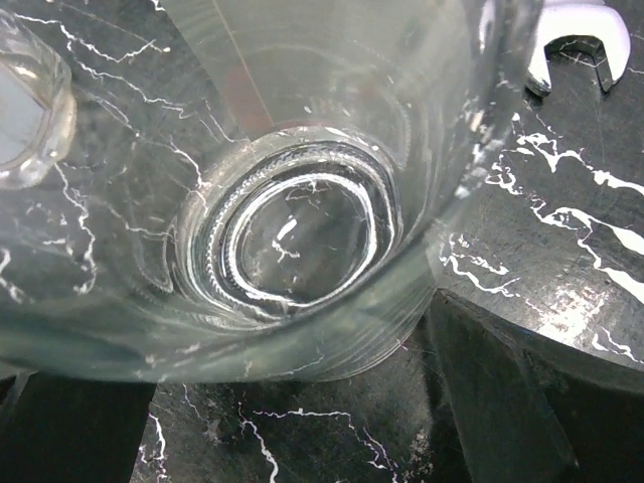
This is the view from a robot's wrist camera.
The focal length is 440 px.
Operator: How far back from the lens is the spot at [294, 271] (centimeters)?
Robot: Roughly 17.9 cm from the viewpoint.
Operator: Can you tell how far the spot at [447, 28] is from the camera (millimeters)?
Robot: The camera is 198 mm from the spot at [447, 28].
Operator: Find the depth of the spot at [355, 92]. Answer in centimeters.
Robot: Roughly 19.8 cm.
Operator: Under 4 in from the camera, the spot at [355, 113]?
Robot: no
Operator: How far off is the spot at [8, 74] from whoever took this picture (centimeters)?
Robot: Estimated at 22.7 cm.
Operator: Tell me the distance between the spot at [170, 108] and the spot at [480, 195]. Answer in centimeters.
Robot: ~14.9 cm
